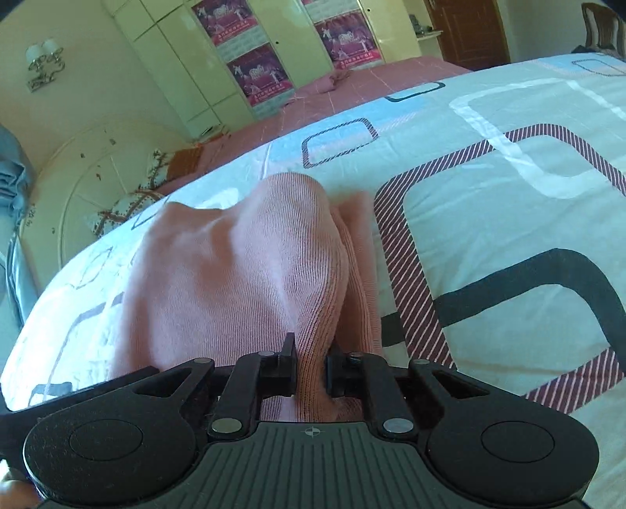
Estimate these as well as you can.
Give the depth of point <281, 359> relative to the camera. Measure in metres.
0.100 metres
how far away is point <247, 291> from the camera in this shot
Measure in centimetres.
17.8 centimetres
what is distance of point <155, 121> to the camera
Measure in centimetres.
177.8 centimetres
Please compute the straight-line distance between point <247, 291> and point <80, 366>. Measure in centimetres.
33.4 centimetres
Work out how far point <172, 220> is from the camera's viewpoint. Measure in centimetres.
26.5 centimetres
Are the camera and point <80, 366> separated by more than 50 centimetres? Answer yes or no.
no
